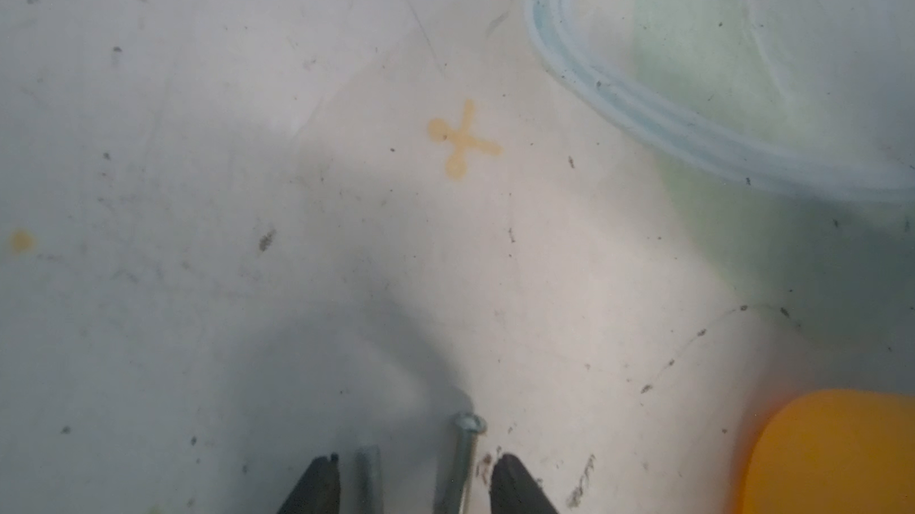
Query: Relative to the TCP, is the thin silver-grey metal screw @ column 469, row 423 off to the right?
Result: yes
